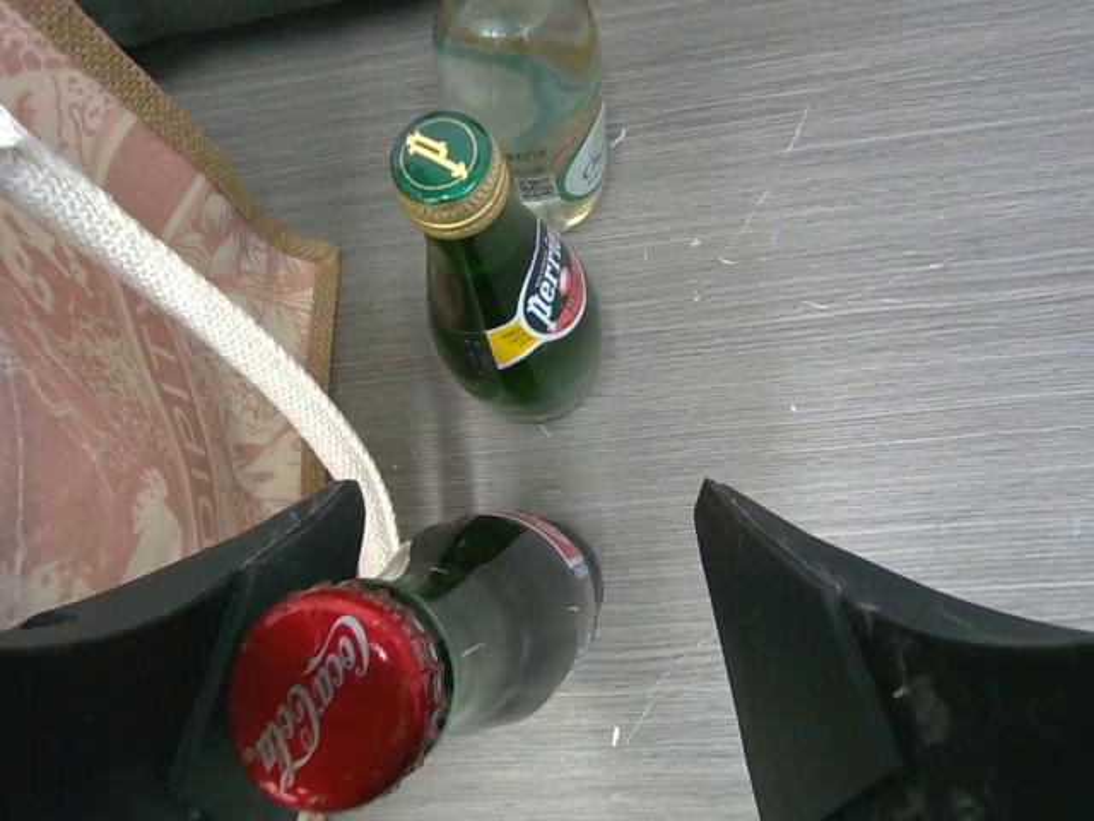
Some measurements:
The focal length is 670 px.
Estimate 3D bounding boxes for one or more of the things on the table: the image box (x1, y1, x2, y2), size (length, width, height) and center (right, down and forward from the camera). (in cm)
1. green Perrier bottle: [391, 111, 602, 422]; [5.1, 4.8, 18.7]; [-0.9, -2.8, 24.6] cm

